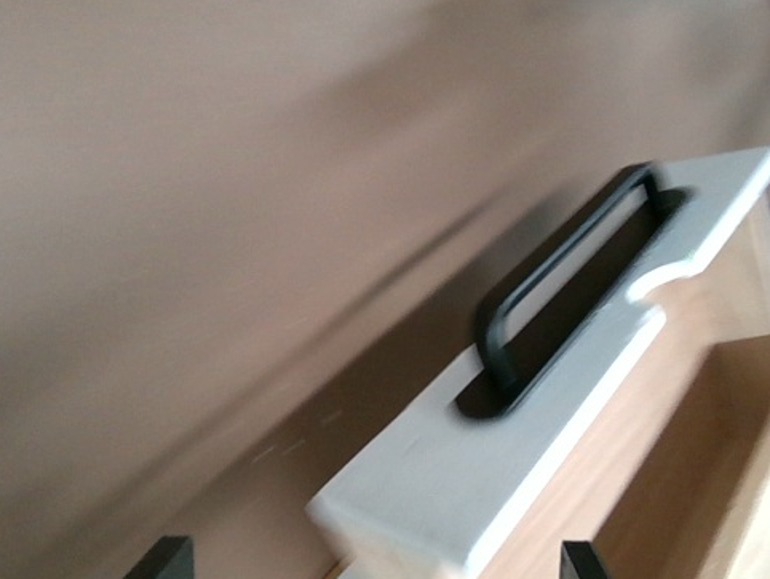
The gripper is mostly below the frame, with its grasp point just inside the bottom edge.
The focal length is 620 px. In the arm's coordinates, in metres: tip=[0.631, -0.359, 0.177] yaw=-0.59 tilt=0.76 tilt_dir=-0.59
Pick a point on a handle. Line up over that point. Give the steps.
Handle: pixel (577, 231)
Spot straight below the gripper: (139, 427)
Error right in the picture ~ 0.144 m
Error up in the picture ~ 0.088 m
Picture right, in the arm's axes = (cos(yaw), sin(yaw)) = (cos(-0.59), sin(-0.59)) = (0.831, -0.556)
Picture up, in the arm's axes = (-sin(yaw), cos(yaw)) = (0.556, 0.831)
Move = error right * picture right + error up * picture up = 0.144 * (0.831, -0.556) + 0.088 * (0.556, 0.831) = (0.169, -0.007) m
Target = tip + move = (0.631, -0.359) + (0.169, -0.007) = (0.800, -0.366) m
Length of the move = sqrt(0.169**2 + (-0.007)**2) = 0.169 m
Lined up to begin with (within 0.02 m)? 0.169 >= 0.02, so no
